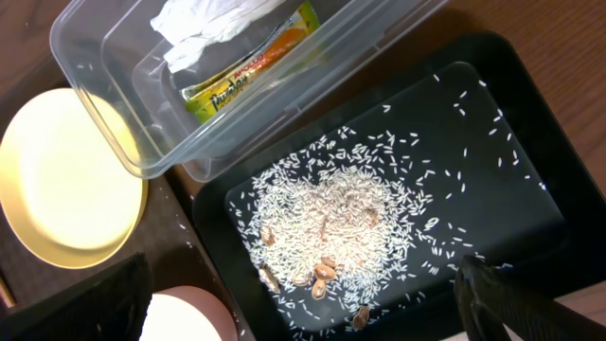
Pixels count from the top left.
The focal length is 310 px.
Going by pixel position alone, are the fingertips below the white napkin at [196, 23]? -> Yes
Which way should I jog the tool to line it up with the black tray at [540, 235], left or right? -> Right
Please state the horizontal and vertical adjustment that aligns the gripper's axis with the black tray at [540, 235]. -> Right by 18.4 centimeters and down by 7.3 centimeters
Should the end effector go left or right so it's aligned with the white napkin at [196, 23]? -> Left
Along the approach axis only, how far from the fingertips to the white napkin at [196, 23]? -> 21.7 centimeters
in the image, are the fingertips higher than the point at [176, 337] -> Yes
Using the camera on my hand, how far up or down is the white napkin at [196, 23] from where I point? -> Up by 7.6 centimeters
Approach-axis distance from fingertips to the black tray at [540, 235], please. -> 12.2 centimeters
